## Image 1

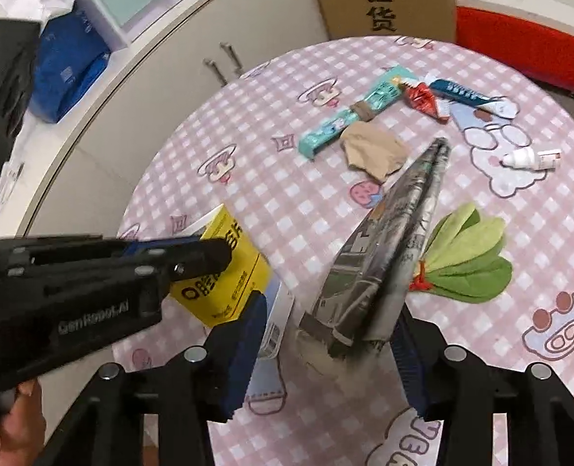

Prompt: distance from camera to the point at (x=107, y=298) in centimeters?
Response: roughly 7.2 centimeters

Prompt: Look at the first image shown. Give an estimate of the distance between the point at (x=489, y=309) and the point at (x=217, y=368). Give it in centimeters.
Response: roughly 19.4 centimeters

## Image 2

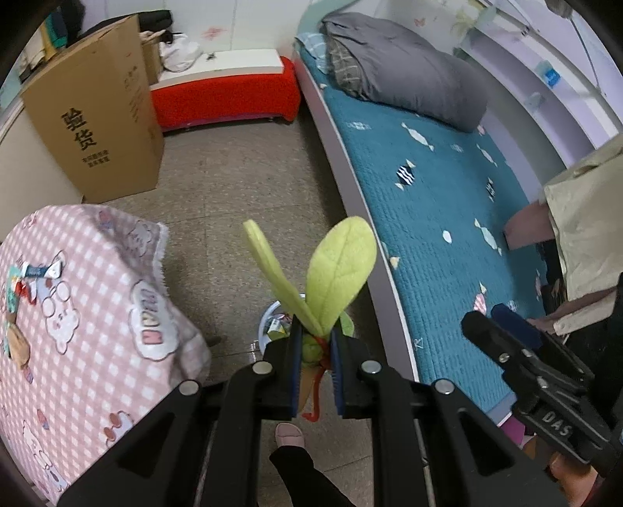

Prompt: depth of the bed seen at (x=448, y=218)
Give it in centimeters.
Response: roughly 70.9 centimeters

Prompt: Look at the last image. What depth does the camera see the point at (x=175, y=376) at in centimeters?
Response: roughly 19.0 centimeters

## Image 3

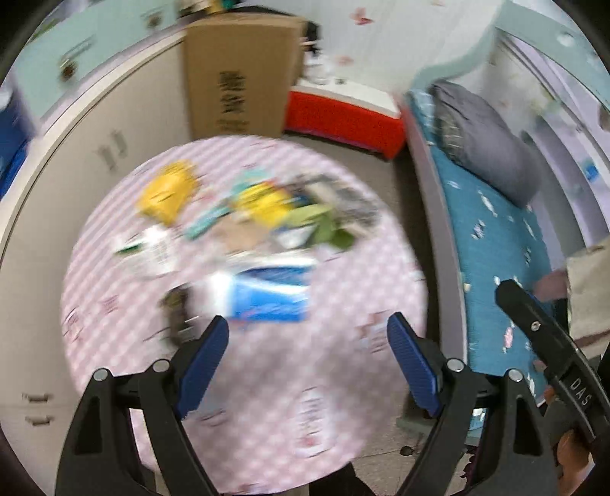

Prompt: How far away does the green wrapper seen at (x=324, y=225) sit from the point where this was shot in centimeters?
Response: roughly 27.0 centimeters

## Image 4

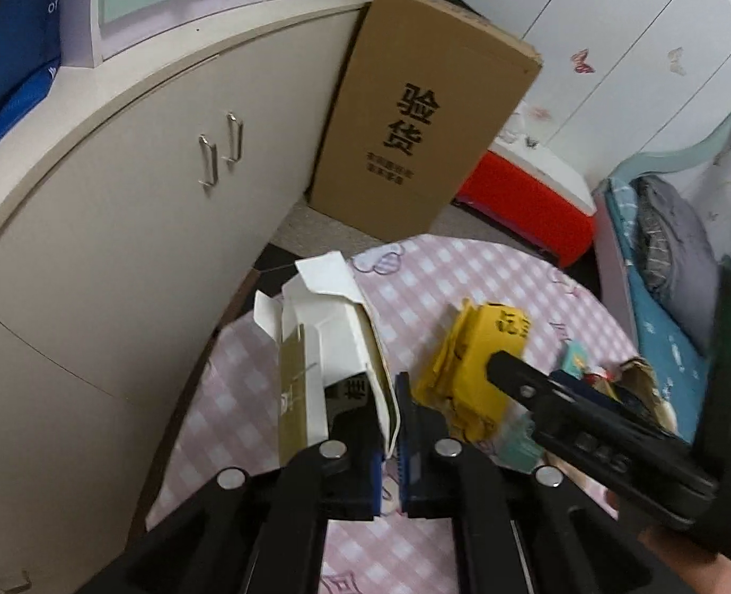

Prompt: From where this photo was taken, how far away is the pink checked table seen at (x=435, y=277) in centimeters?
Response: roughly 27.3 centimeters

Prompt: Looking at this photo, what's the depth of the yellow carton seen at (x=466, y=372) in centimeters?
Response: roughly 18.9 centimeters

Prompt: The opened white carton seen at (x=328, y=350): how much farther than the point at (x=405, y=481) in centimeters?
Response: roughly 3.6 centimeters

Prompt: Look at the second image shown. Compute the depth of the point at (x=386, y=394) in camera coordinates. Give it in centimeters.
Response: roughly 6.2 centimeters

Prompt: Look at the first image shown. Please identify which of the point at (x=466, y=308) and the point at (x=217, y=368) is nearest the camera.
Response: the point at (x=217, y=368)

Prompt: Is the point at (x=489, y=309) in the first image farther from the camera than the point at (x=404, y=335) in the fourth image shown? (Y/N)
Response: N

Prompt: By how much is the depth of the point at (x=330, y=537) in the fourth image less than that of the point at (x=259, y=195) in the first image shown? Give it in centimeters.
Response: 13.5 centimeters

